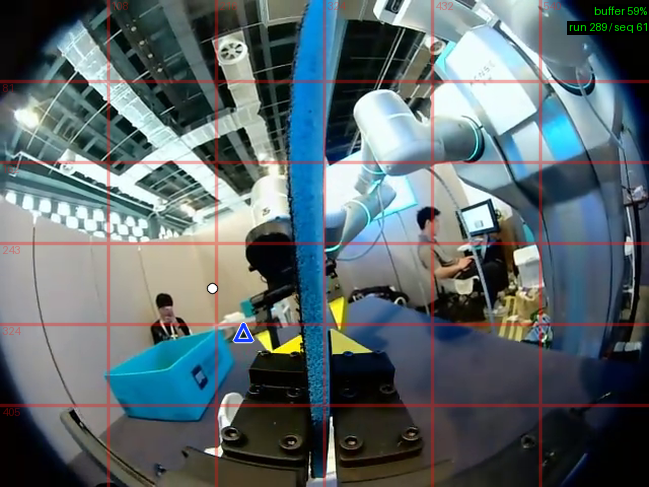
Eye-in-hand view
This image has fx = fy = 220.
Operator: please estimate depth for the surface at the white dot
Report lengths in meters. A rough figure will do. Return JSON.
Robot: {"value_m": 2.5}
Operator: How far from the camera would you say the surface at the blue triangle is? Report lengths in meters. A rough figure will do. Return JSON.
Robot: {"value_m": 2.0}
